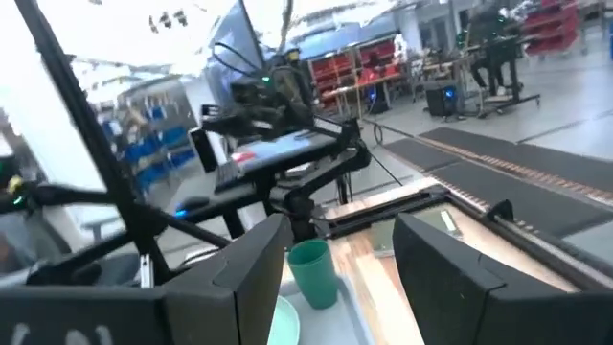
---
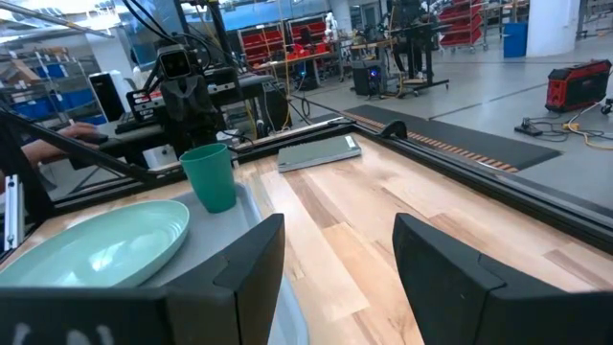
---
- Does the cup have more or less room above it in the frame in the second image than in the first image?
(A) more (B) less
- (B) less
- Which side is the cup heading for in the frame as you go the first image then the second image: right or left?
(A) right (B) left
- (B) left
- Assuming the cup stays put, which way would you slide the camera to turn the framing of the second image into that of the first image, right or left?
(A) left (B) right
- (A) left
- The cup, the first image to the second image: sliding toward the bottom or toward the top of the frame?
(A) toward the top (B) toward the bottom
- (A) toward the top
